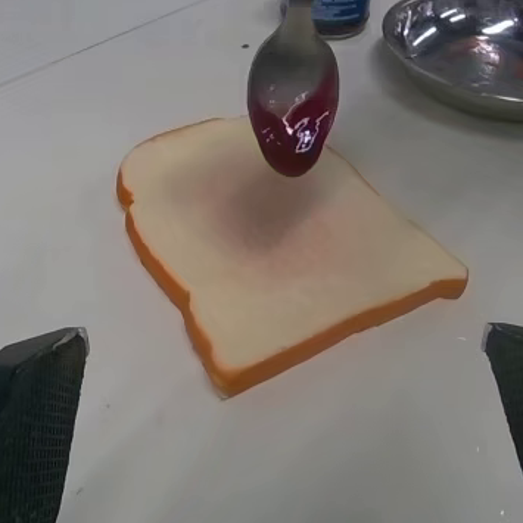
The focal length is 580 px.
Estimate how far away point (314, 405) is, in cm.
19.1
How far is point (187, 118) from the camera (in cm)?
30.2
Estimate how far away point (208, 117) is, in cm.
30.4
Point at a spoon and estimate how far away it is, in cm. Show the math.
Position in the image: (293, 69)
Opposite edges: (255, 56), (333, 56)
Apparent span = 333 - 255 = 78 px
Physical span ≈ 2.4 cm
Depth = focal length × physical span / apparent span = 580 × 2.4 / 78 = 17.8 cm
